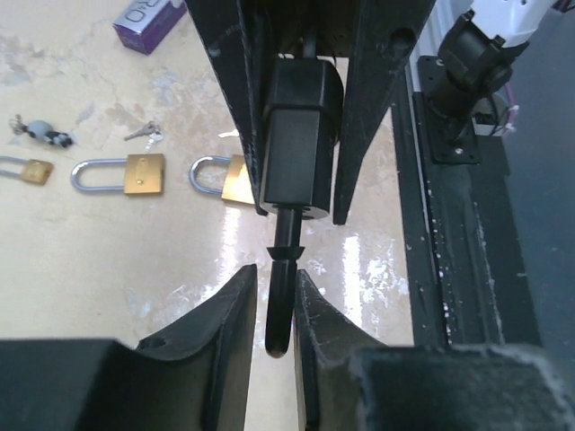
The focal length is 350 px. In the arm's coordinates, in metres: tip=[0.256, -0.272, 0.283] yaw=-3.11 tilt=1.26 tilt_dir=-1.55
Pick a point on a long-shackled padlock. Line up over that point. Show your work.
Long-shackled padlock: pixel (37, 171)
Going straight down, the gripper lands at: (273, 276)
Offset right in the image ≈ -0.305 m
Offset up in the image ≈ 0.195 m
Image right, in the arm's axes = (cos(yaw), sin(yaw)) = (cos(-3.11), sin(-3.11)) = (-1.000, -0.032)
Image up, in the arm's axes = (-sin(yaw), cos(yaw)) = (0.032, -1.000)
Move = offset right × image right + offset up × image up = -0.305 × (-1.000, -0.032) + 0.195 × (0.032, -1.000) = (0.311, -0.185) m
Goal = tip + move = (0.256, -0.272) + (0.311, -0.185) = (0.567, -0.457) m
Distance to move = √(0.311² + (-0.185)²) = 0.362 m
Lined up already (within 0.02 m)? 0.362 ≥ 0.02, so no
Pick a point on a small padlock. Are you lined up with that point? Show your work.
Small padlock: pixel (236, 190)
Going straight down, the gripper lands at: (273, 276)
Offset right in the image ≈ -0.051 m
Offset up in the image ≈ 0.174 m
Image right, in the arm's axes = (cos(yaw), sin(yaw)) = (cos(-3.11), sin(-3.11)) = (-1.000, -0.032)
Image up, in the arm's axes = (-sin(yaw), cos(yaw)) = (0.032, -1.000)
Move = offset right × image right + offset up × image up = -0.051 × (-1.000, -0.032) + 0.174 × (0.032, -1.000) = (0.057, -0.172) m
Goal = tip + move = (0.256, -0.272) + (0.057, -0.172) = (0.313, -0.444) m
Distance to move = √(0.057² + (-0.172)²) = 0.181 m
Lined up (within 0.02 m)? 0.181 ≥ 0.02, so no
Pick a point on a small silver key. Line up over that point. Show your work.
Small silver key: pixel (150, 127)
Going straight down, the gripper lands at: (273, 276)
Offset right in the image ≈ -0.178 m
Offset up in the image ≈ 0.274 m
Image right, in the arm's axes = (cos(yaw), sin(yaw)) = (cos(-3.11), sin(-3.11)) = (-1.000, -0.032)
Image up, in the arm's axes = (-sin(yaw), cos(yaw)) = (0.032, -1.000)
Move = offset right × image right + offset up × image up = -0.178 × (-1.000, -0.032) + 0.274 × (0.032, -1.000) = (0.187, -0.268) m
Goal = tip + move = (0.256, -0.272) + (0.187, -0.268) = (0.443, -0.540) m
Distance to move = √(0.187² + (-0.268)²) = 0.327 m
Lined up already (within 0.02 m)? 0.327 ≥ 0.02, so no
